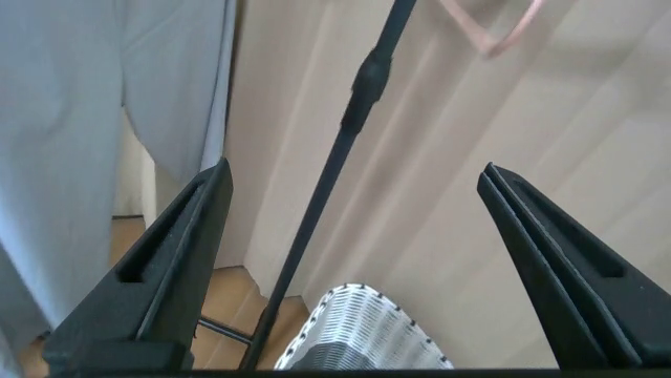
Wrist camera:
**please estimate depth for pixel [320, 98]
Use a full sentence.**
Pixel [320, 98] appears at a camera distance of 25.5 inches.

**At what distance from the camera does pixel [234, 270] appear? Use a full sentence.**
The camera is separated from pixel [234, 270] by 37.5 inches.

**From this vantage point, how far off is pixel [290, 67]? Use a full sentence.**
From where the picture was taken, pixel [290, 67] is about 24.8 inches away.

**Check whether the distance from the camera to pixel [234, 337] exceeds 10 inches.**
yep

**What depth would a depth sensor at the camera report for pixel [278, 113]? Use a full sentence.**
The distance from the camera to pixel [278, 113] comes out to 27.2 inches.

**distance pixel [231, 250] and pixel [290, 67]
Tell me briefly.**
Straight-line distance, pixel [231, 250] to pixel [290, 67]: 21.5 inches.

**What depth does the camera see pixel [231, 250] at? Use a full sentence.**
The z-distance from the camera to pixel [231, 250] is 37.2 inches.

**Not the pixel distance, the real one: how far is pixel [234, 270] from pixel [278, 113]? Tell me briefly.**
Straight-line distance, pixel [234, 270] to pixel [278, 113]: 19.3 inches.

